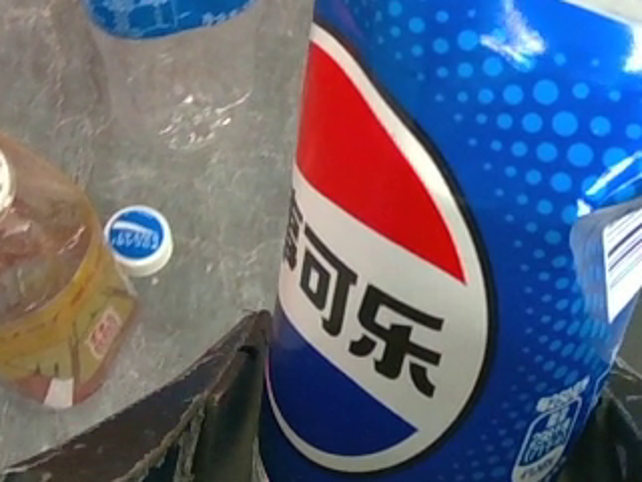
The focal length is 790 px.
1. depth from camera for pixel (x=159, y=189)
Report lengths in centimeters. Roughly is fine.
about 40cm
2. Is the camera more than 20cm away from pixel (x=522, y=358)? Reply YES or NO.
NO
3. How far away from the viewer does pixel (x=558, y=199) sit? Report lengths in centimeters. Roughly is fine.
about 7cm
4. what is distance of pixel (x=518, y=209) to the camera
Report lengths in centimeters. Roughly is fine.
about 7cm
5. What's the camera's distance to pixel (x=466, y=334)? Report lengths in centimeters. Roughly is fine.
about 8cm
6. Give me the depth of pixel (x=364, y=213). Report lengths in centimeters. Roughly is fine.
about 8cm
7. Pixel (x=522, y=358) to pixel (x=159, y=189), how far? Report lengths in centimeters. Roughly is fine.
about 33cm
